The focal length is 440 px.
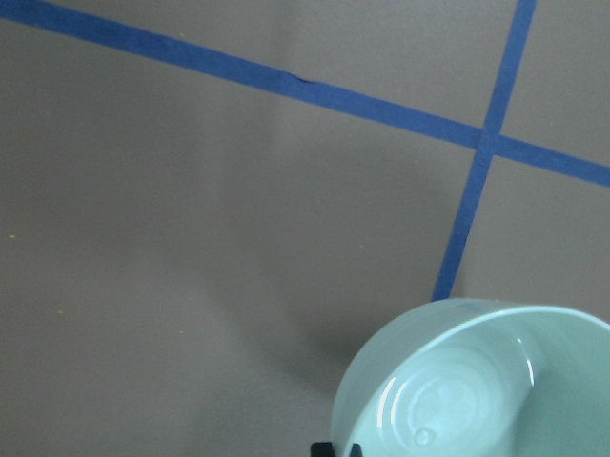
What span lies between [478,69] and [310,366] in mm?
162

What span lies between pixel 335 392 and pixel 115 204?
0.454 feet

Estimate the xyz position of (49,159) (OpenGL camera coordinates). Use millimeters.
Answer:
(-103, 29, -178)

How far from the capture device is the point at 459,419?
21.2 cm

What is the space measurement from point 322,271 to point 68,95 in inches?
5.13

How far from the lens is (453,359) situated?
0.682ft

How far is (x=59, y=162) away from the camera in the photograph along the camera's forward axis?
0.179 m

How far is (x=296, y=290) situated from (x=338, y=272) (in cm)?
2.2

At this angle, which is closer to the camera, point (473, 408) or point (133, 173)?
point (133, 173)

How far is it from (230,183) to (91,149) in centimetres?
5.7

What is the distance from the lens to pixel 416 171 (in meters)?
0.209

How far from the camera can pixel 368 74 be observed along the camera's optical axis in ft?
0.642

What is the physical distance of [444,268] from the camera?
0.730 feet

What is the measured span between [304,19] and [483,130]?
9.8 cm

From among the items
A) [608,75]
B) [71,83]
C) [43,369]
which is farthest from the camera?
[608,75]

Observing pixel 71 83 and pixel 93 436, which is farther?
pixel 93 436

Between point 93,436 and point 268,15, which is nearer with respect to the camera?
point 268,15

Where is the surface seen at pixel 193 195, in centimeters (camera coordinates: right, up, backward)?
(-4.8, 1.5, -19.2)

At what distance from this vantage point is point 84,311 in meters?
0.192

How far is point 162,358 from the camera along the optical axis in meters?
0.203

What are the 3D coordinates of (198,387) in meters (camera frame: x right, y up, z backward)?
(-0.050, -0.074, -0.210)

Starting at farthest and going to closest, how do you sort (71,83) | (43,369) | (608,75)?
(608,75), (43,369), (71,83)

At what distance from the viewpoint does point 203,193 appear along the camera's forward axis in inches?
7.57
